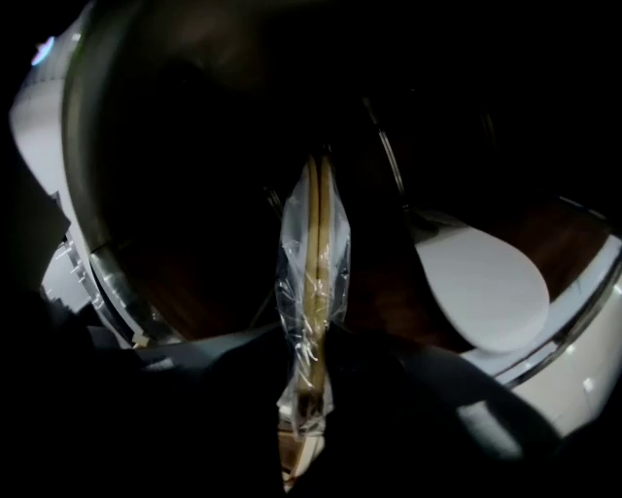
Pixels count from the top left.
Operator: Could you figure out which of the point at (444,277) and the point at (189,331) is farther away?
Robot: The point at (189,331)
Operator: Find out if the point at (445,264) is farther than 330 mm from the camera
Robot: No
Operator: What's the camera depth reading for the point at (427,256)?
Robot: 169 mm
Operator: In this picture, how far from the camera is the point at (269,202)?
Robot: 433 mm
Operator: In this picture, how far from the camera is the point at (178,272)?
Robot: 177 mm
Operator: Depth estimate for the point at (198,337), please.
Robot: 162 mm
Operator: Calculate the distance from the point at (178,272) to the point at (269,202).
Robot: 320 mm
